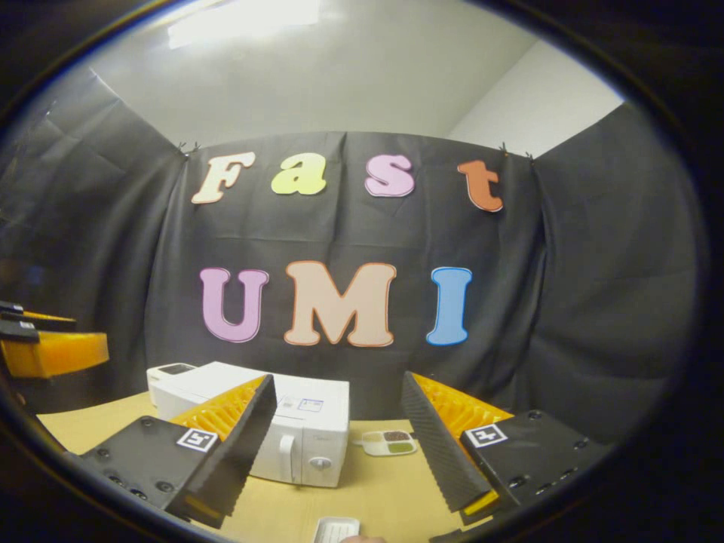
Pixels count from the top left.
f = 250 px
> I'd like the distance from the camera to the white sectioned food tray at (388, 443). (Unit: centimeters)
56.9 centimeters
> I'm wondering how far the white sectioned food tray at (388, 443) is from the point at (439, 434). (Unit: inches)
28.4 inches
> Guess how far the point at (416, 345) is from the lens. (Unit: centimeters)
79.2 centimeters
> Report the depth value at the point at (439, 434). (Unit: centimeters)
7.6 centimeters
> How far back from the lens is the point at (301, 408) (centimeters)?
40.3 centimeters
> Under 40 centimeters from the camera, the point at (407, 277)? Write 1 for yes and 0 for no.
0
